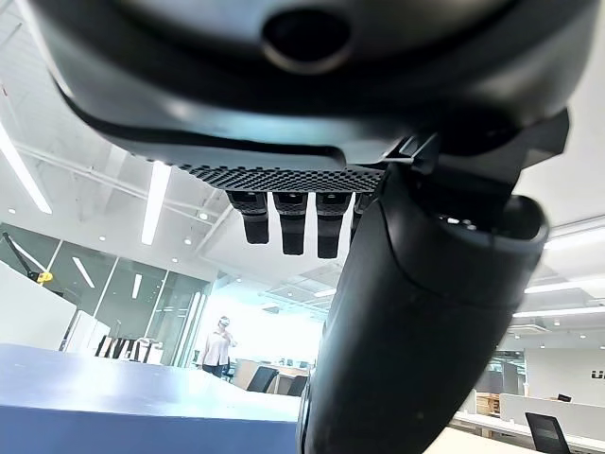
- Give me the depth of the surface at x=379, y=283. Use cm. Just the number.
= 5.5
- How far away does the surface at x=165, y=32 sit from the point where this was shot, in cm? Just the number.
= 4.6
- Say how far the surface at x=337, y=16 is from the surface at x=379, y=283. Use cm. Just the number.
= 4.5
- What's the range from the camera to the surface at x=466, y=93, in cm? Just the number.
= 4.7
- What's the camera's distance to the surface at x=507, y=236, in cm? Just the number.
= 5.2
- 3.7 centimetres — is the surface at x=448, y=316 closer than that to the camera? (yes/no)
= no
